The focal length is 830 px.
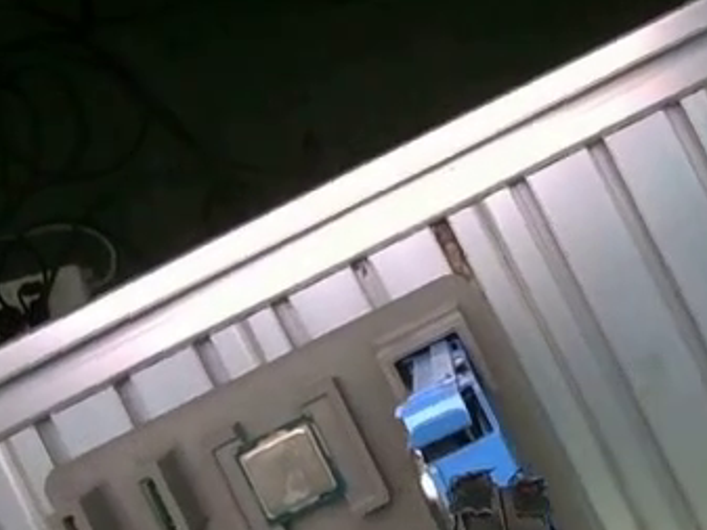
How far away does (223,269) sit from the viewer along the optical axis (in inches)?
15.04

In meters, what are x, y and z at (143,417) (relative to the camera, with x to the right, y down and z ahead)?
(-0.093, 0.068, 0.387)

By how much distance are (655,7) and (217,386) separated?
101.2 cm

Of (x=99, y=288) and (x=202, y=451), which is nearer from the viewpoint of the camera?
(x=202, y=451)

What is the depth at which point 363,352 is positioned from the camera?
36.9 cm

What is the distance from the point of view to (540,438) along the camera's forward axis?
368mm

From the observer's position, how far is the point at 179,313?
38.4 centimetres

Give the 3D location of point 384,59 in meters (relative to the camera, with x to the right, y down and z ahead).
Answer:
(0.046, -0.296, 1.177)

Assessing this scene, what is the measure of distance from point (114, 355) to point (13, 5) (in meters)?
1.01

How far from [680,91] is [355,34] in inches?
34.17

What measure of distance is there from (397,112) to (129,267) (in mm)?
444

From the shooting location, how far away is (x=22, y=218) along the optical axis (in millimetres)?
1238

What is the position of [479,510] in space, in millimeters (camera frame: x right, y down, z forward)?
(22, 43, 147)

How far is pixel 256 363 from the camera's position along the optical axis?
380 mm

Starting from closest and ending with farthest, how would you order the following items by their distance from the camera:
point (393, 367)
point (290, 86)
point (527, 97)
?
1. point (393, 367)
2. point (527, 97)
3. point (290, 86)

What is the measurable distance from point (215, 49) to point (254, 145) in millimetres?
151

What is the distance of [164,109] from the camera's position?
120.7cm

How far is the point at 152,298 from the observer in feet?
1.26

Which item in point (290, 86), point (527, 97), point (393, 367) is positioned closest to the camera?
point (393, 367)

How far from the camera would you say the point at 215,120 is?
1201 millimetres

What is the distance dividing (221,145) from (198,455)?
87.5 cm

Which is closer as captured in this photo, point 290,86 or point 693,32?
point 693,32

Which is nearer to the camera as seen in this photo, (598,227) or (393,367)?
(393,367)
